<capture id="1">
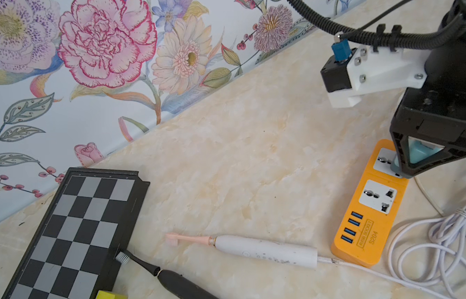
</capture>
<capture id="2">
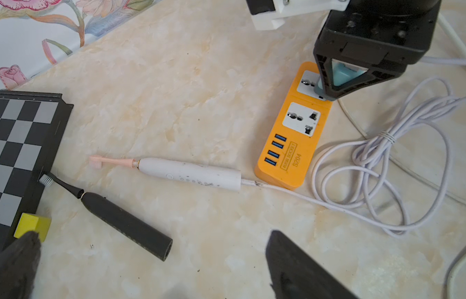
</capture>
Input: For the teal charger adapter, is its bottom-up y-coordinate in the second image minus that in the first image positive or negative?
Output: positive
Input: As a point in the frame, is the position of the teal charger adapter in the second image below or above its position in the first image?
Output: above
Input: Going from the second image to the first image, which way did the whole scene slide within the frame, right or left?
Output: right
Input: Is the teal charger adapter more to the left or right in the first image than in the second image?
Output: right
